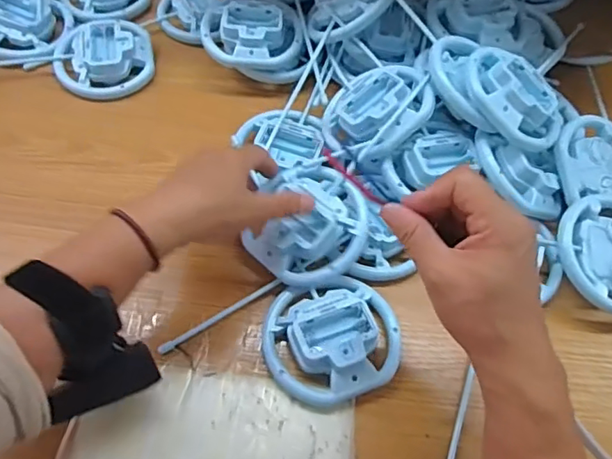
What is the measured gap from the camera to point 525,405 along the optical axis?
0.274 m

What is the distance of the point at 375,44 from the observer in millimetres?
554

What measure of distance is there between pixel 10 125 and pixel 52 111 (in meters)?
0.041

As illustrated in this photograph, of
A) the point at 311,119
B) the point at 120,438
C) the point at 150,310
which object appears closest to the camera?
the point at 120,438

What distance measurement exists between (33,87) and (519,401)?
544 mm

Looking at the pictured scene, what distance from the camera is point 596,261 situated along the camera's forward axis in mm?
437

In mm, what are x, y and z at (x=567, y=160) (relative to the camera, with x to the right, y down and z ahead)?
(233, -61, 476)

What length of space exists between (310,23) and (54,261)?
14.94 inches

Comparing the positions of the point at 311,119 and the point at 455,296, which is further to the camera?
the point at 311,119

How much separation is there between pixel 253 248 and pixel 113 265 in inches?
5.43

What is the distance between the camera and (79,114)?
553mm

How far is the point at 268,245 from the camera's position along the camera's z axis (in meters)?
0.434

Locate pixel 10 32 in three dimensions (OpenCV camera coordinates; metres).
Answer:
(-0.320, -0.213, 0.579)

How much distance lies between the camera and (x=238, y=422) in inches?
14.98

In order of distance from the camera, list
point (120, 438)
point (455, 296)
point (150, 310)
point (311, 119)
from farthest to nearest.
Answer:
point (311, 119), point (150, 310), point (120, 438), point (455, 296)

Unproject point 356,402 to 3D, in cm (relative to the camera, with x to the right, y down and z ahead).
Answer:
(3.7, 12.7, 39.3)

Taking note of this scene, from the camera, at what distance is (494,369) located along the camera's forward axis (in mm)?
282

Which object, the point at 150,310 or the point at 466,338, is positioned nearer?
the point at 466,338

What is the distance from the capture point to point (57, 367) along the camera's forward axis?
312 mm

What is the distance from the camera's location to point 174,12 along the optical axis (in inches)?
24.63

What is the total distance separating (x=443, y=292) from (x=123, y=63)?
43.7 centimetres

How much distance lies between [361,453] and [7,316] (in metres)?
0.244

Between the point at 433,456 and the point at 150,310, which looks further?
the point at 150,310
